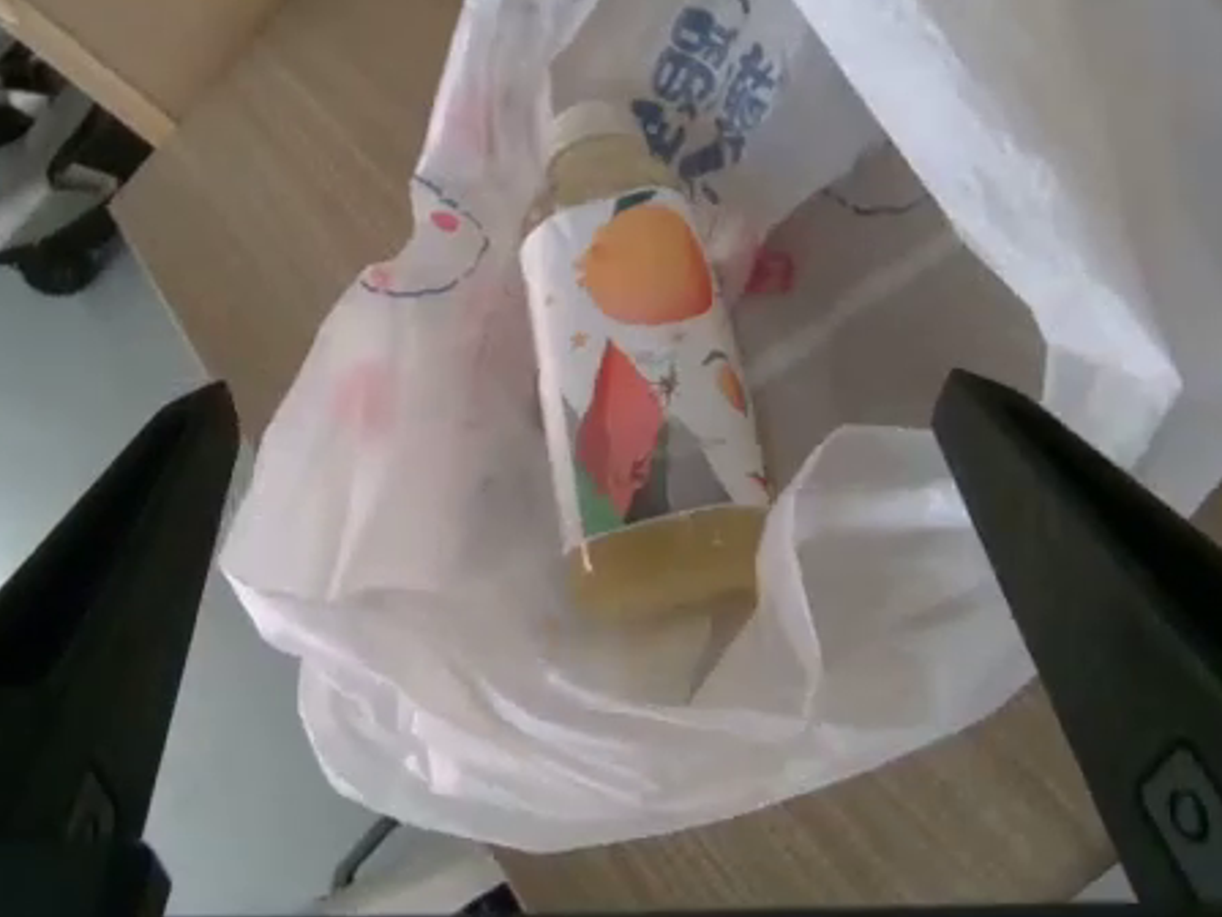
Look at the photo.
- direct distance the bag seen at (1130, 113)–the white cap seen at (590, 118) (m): 0.180
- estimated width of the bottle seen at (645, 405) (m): 0.055
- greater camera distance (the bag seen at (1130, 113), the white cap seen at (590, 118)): white cap
